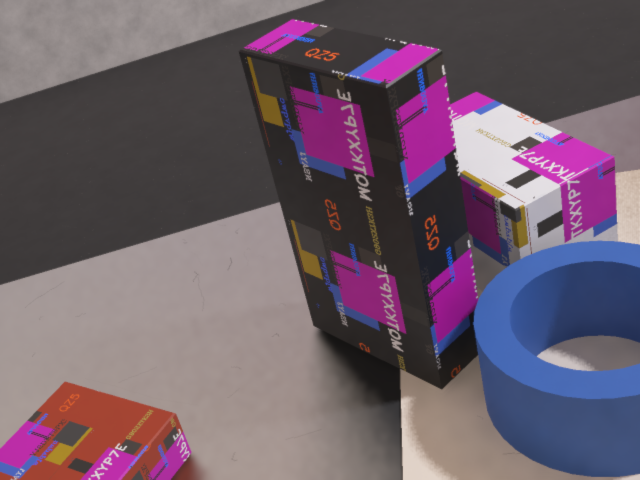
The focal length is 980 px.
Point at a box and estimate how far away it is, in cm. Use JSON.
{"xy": [370, 191], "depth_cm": 44.4}
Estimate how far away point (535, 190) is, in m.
0.488
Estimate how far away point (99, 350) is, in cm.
57.9
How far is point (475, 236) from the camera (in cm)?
52.6
